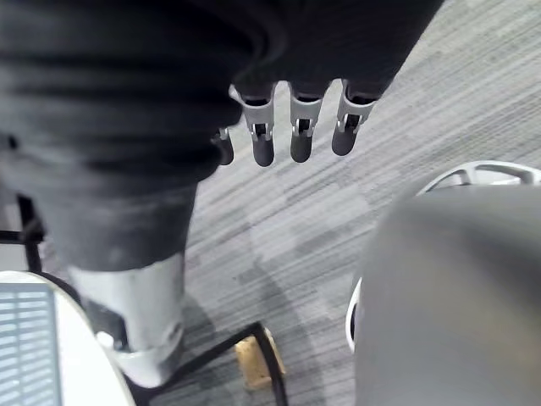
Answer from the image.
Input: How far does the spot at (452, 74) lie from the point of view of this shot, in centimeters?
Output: 65.8 cm.
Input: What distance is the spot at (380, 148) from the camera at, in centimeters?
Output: 68.5 cm.
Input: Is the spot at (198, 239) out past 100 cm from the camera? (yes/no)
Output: No.
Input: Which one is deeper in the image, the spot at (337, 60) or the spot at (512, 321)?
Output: The spot at (512, 321).
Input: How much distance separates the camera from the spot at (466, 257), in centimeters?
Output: 14.3 cm.
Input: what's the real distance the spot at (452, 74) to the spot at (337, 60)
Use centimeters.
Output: 77.6 cm.
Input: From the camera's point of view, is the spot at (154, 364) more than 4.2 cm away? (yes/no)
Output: Yes.
